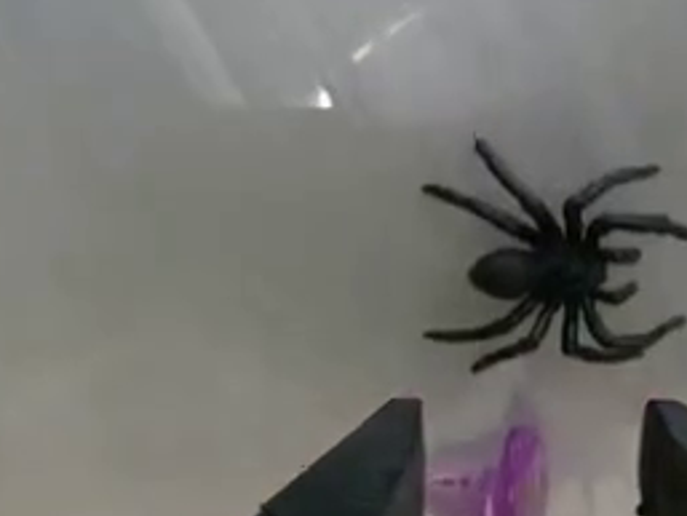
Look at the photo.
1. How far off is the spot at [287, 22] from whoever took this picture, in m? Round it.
0.11 meters
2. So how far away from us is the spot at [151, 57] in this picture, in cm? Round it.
11 centimeters
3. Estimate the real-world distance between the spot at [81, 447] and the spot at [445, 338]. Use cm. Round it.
6 centimeters
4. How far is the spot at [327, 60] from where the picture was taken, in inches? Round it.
4 inches
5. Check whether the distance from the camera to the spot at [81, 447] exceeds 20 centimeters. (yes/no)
no
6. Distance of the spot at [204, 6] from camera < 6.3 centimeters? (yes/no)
no
